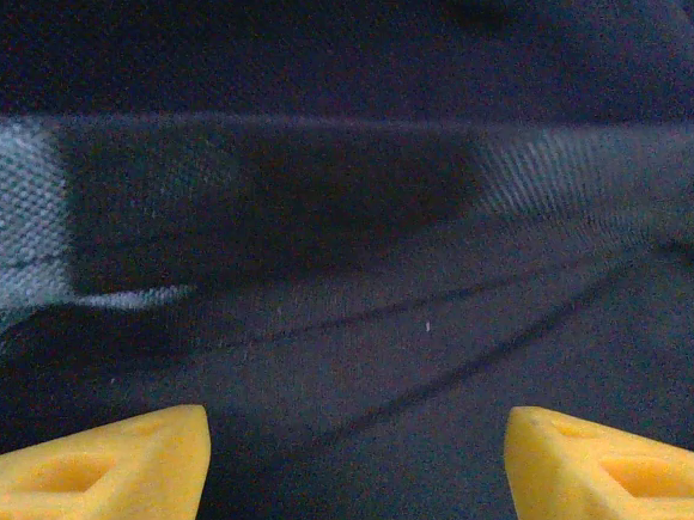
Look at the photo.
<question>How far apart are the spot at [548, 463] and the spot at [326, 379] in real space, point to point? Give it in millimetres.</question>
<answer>57 millimetres</answer>
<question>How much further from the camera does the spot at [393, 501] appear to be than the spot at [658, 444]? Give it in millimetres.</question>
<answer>56 millimetres</answer>
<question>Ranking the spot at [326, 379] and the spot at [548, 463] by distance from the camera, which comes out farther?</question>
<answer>The spot at [326, 379]</answer>
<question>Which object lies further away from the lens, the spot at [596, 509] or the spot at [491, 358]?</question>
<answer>The spot at [491, 358]</answer>
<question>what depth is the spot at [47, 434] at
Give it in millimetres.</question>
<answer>94 millimetres</answer>
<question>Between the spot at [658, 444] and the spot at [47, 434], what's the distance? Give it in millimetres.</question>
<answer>111 millimetres</answer>
